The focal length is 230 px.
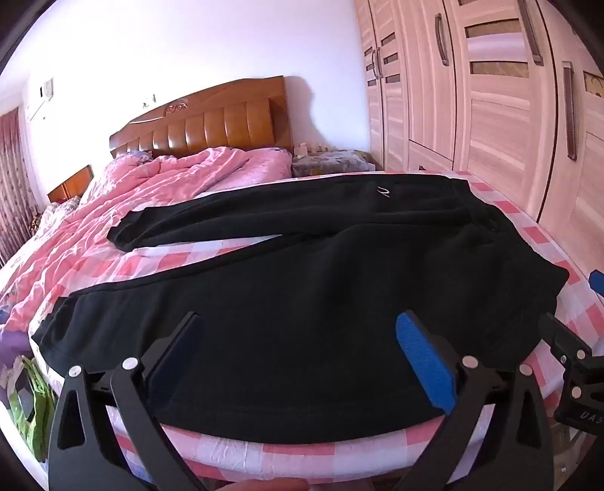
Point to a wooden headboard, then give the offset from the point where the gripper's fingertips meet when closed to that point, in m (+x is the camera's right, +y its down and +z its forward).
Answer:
(204, 125), offset (-0.748, -0.986, 1.372)

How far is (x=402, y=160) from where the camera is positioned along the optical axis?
1093 mm

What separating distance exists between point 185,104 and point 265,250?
1.83 metres

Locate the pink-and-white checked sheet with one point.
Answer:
(287,453)

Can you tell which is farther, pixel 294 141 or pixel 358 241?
pixel 294 141

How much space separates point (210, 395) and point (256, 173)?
106.6cm

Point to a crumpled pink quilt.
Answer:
[151,189]

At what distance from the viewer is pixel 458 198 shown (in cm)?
37.3

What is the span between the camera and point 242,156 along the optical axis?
1318 millimetres

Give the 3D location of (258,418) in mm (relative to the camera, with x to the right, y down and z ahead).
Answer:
(-36, 141, 153)

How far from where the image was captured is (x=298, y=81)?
4.721ft

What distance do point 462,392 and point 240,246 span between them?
13.37 inches

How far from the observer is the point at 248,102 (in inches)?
56.50

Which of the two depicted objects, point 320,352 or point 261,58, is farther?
point 261,58

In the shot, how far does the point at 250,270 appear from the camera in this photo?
301 mm

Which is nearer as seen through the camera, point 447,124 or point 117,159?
point 447,124

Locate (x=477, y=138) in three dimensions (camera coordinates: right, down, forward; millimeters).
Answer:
(512, -318, 472)

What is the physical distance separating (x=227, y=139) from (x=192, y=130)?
32.7 cm

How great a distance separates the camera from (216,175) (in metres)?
1.06

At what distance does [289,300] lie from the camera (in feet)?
0.82
